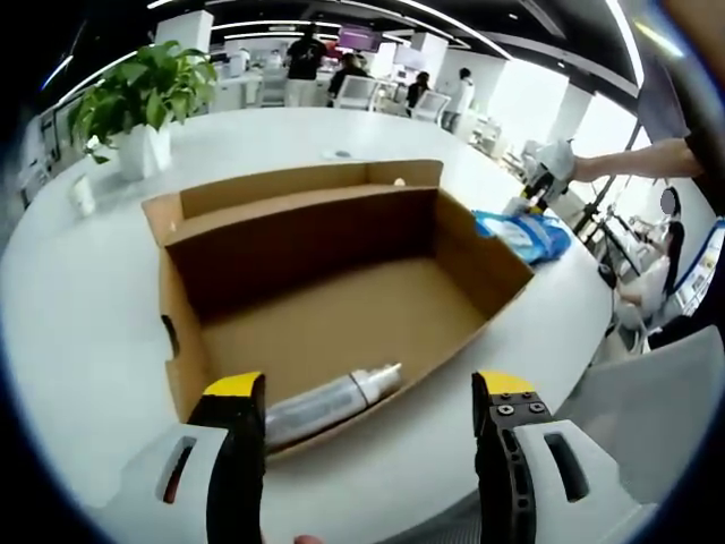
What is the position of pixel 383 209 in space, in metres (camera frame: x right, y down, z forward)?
(0.013, -0.063, 0.242)

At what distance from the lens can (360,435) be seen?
0.523 feet

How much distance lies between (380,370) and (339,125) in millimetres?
750

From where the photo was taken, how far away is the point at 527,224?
39.1 cm

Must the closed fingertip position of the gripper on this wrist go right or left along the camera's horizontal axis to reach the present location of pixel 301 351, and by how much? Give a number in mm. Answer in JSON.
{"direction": "left", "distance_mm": 57}

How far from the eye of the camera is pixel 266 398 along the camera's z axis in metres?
0.16

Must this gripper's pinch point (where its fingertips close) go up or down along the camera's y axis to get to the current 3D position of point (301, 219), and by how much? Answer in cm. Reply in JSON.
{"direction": "up", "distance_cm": 9.4}

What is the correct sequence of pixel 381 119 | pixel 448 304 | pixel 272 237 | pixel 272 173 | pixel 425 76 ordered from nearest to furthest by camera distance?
pixel 272 237 < pixel 448 304 < pixel 272 173 < pixel 381 119 < pixel 425 76

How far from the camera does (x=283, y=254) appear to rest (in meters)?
0.21

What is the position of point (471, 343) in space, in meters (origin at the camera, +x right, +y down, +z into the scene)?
(0.112, 0.081, 0.240)

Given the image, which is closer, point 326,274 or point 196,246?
point 196,246

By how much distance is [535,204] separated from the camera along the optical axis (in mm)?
420

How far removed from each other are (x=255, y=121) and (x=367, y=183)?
54.9 centimetres

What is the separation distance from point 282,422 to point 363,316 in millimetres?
127

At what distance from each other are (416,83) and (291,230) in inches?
131.05

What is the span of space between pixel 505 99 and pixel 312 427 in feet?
18.45

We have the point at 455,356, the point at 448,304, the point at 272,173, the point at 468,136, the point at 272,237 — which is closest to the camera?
the point at 272,237

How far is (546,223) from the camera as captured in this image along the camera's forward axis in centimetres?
38.6

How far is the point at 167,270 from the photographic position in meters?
0.12

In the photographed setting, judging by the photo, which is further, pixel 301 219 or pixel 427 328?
pixel 427 328

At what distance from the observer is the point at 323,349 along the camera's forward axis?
0.20 metres

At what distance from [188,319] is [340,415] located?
0.438 feet

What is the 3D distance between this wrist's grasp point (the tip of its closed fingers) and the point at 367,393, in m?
0.05

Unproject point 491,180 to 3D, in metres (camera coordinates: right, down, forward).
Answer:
(0.372, -0.278, 0.638)

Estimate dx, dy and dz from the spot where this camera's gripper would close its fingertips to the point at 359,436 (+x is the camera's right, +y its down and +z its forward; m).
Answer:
(-0.006, 0.082, 0.034)

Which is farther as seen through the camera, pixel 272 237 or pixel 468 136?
pixel 468 136

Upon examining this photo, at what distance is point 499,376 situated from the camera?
95 millimetres
